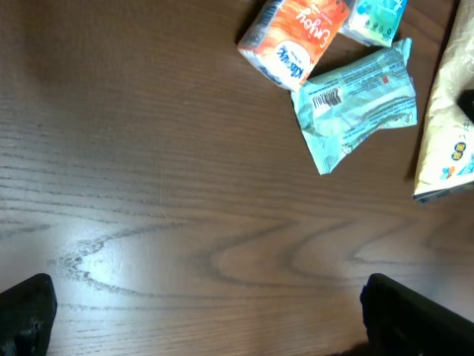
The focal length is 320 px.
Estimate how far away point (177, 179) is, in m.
0.256
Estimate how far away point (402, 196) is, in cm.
37.7
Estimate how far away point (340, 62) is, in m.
0.279
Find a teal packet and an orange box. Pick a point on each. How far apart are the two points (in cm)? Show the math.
Teal packet: at (354, 102), depth ≈ 26.0 cm
Orange box: at (292, 33), depth ≈ 21.9 cm
Difference in the image plane ≈ 7.2 cm
Depth difference = 26.0 - 21.9 = 4.1 cm
Distance = sqrt(difference in the image plane^2 + depth difference^2) = sqrt(7.2^2 + 4.1^2) = 8.3 cm
